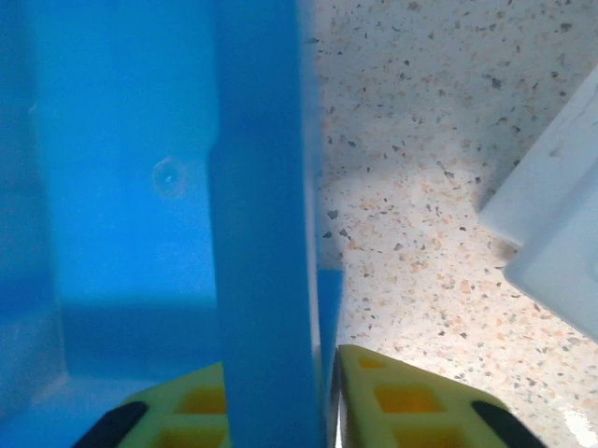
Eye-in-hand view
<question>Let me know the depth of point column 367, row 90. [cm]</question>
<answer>14.4 cm, roughly.</answer>
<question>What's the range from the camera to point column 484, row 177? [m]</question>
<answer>0.139 m or so.</answer>
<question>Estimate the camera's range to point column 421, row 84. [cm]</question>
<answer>Roughly 14.0 cm.</answer>
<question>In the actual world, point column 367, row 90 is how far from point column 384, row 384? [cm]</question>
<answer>About 11.3 cm, straight-line.</answer>
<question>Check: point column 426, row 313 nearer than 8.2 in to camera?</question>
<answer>yes</answer>
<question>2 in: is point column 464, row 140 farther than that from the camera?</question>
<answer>yes</answer>
